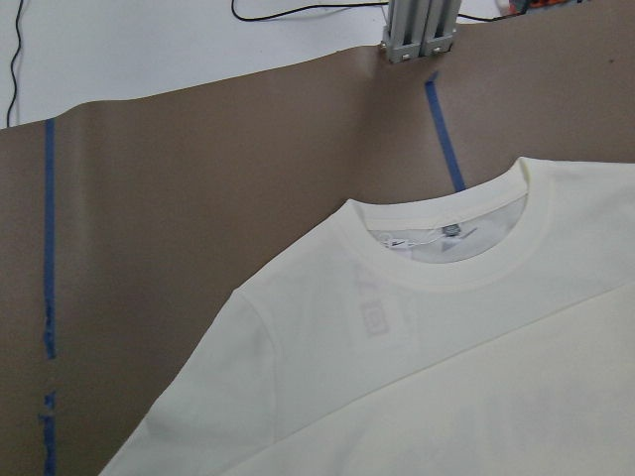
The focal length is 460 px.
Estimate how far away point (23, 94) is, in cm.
63.7
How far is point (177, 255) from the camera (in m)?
0.433
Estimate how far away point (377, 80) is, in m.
0.475
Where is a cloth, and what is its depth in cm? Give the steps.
Pixel: (360, 306)
Edges: (322, 222), (396, 380)
Apparent span = √((396 - 322)² + (380 - 222)²) = 174 px
Real span ≈ 15.4 cm
Distance from the camera = focal length · real span / apparent span = 460 · 15.4 / 174 = 40.7 cm
